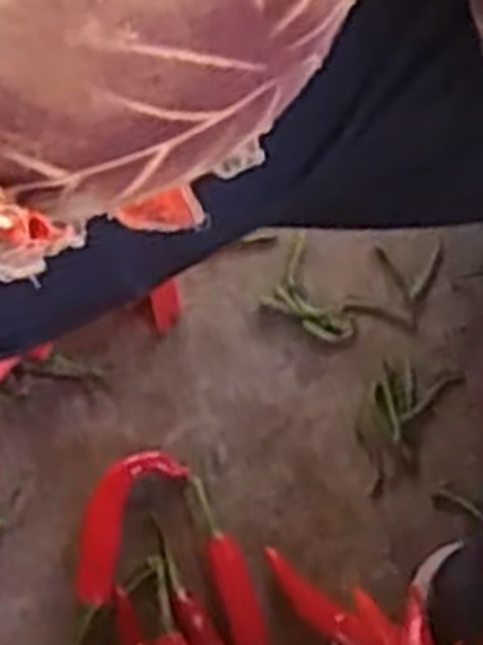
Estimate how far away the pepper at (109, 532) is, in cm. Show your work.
Opposite edges: (171, 455), (78, 599)
True span ≈ 8.4 cm
Span in pixels = √((171 - 78)² + (599 - 455)²) = 171 px
Focal length ≈ 1180 px
Distance = focal length × true span / span in pixels = 1180 × 8.4 / 171 = 58.0 cm
